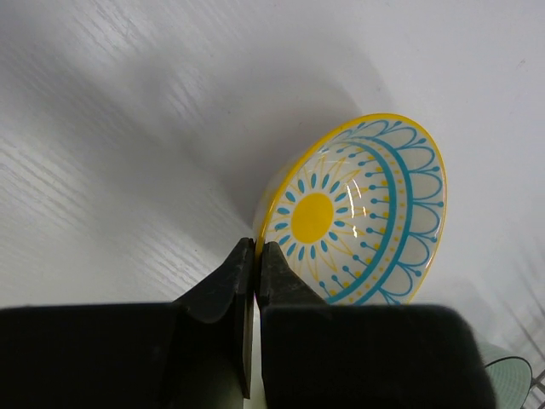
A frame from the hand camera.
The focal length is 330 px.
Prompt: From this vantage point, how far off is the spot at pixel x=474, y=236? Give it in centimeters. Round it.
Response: 28

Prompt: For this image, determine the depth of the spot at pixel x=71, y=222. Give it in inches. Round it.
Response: 6

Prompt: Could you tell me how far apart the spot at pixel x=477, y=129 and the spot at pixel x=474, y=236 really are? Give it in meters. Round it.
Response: 0.09

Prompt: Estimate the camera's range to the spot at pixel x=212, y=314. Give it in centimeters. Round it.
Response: 7

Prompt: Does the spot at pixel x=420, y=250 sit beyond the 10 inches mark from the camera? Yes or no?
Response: No

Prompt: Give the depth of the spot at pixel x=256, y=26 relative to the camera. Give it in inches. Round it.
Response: 6

